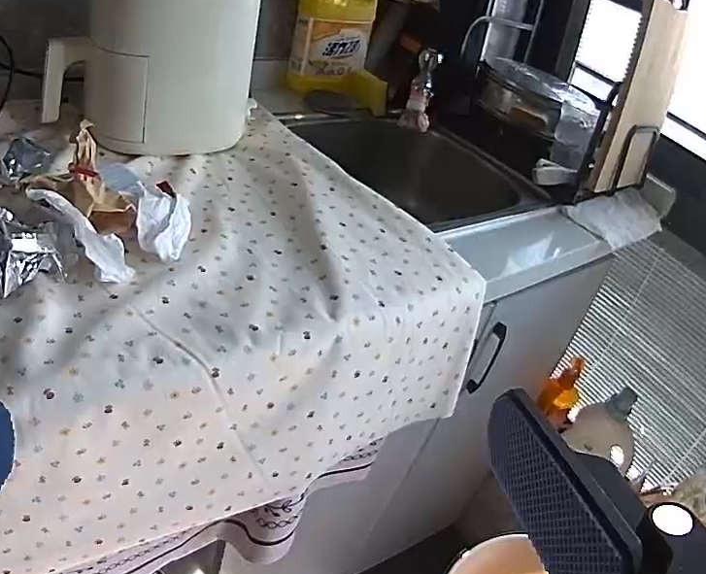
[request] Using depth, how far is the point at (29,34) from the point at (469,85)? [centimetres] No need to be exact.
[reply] 72 centimetres
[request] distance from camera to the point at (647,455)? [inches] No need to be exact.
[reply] 42 inches
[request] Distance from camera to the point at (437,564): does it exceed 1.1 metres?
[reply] yes
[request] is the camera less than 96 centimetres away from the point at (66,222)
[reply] yes
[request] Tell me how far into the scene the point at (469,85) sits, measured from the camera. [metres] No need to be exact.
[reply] 0.98 metres
